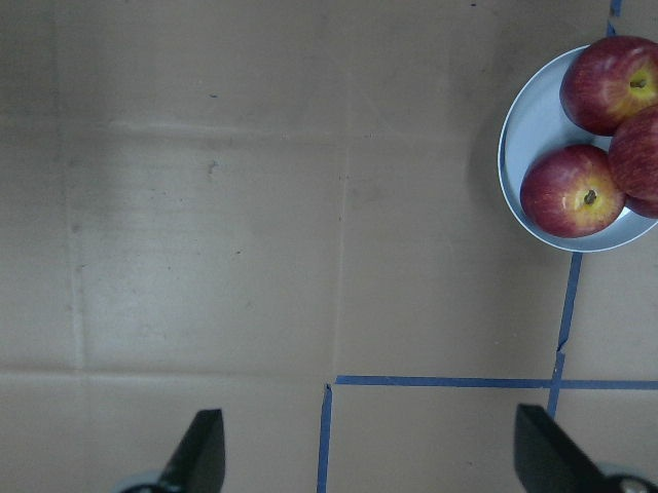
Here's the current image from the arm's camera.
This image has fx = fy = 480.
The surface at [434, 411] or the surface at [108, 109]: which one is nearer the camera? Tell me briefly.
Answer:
It looks like the surface at [108, 109] is nearer.
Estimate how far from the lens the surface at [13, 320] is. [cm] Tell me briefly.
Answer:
The camera is 44.9 cm from the surface at [13, 320].
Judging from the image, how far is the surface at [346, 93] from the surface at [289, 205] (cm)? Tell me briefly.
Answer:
Close to 11.3 cm.
